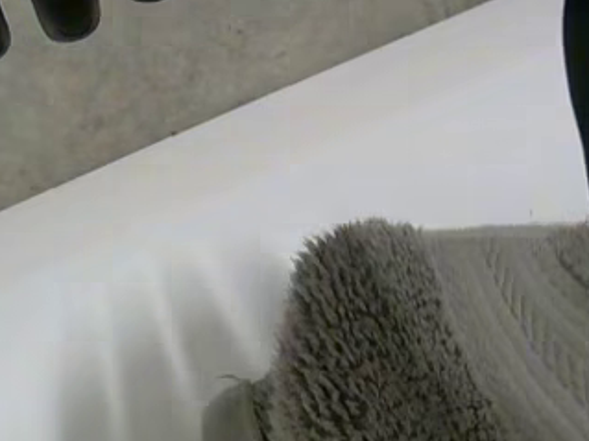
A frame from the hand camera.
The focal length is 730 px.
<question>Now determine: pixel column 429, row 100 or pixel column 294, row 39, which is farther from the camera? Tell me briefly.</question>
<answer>It would be pixel column 294, row 39.</answer>
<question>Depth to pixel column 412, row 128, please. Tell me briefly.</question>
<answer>43.6 cm, roughly.</answer>
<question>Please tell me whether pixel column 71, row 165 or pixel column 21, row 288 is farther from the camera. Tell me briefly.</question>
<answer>Pixel column 71, row 165, I'd say.</answer>
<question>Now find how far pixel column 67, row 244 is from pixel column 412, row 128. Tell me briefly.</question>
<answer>Roughly 21.9 cm in a straight line.</answer>
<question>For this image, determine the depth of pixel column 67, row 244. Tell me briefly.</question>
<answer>Estimated at 43.7 cm.</answer>
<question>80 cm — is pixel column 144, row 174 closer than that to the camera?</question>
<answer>Yes.</answer>
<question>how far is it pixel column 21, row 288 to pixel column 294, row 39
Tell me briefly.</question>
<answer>approx 27.4 cm</answer>
